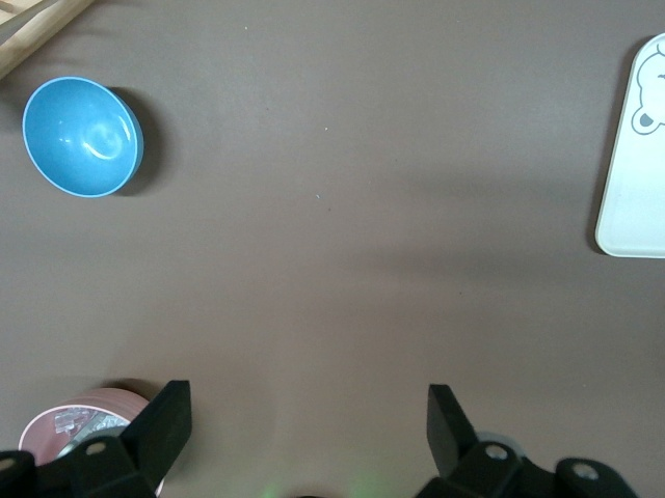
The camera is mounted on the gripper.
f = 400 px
**So is the point at (194, 359) further from the camera than 1.2m, would you say? Write 1 for yes and 0 for no.**
0

**Please report the distance between the lens and the point at (391, 36). I need it in metres.**
0.478m

**How far is the point at (382, 276) from me, looking through this camera (metres)?**
0.558m

**Camera-to-point at (530, 99) range (metres)?**
0.492m

**Is the point at (408, 317) at less than 1m from the camera? Write 1 for yes and 0 for no.**
1

**Is the point at (550, 53) or is the point at (215, 365) the farther one from the camera?**
the point at (215, 365)

